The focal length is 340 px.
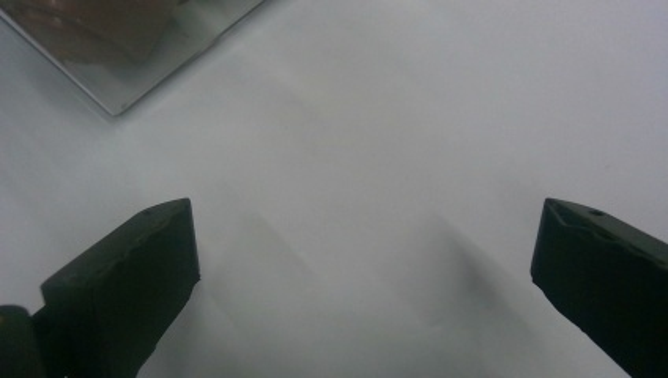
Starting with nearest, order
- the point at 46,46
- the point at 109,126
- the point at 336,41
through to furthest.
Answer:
the point at 46,46, the point at 109,126, the point at 336,41

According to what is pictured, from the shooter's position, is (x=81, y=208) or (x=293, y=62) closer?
(x=81, y=208)

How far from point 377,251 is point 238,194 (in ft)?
0.161

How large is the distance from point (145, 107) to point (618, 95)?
0.189 meters

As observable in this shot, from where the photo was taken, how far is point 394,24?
0.145 meters

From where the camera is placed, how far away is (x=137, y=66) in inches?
4.45

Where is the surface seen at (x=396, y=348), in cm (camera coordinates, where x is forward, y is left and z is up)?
(10.1, -1.9, -4.8)

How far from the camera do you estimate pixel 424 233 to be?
0.115 meters

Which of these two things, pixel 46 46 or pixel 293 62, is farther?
pixel 293 62

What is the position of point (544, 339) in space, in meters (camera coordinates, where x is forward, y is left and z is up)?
(0.107, -0.066, -0.047)

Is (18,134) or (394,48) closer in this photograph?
(18,134)

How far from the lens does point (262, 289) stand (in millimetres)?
103

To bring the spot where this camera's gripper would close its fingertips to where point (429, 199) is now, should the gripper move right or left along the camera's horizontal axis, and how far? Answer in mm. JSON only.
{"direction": "right", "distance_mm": 25}

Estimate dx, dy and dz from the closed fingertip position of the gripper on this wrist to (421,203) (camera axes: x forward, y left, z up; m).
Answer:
(0.006, -0.022, 0.001)

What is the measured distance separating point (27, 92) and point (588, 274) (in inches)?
6.84

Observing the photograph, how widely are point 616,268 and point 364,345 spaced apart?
65 mm

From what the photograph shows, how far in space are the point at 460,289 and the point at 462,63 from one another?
9.1 cm

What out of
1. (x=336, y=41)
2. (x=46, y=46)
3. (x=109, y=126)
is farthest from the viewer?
(x=336, y=41)

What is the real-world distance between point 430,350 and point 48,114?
147 mm

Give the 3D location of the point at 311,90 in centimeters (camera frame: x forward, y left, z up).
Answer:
(13.0, 0.8, 3.7)

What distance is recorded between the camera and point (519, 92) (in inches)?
5.50

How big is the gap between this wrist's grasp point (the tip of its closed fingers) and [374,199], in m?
0.008

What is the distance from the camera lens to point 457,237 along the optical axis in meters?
0.116

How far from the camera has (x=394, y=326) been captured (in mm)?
103

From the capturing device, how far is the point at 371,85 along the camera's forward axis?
13.3 centimetres

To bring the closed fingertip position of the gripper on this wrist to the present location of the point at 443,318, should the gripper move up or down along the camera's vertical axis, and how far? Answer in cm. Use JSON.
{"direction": "down", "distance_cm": 3.4}

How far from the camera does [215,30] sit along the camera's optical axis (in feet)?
0.440
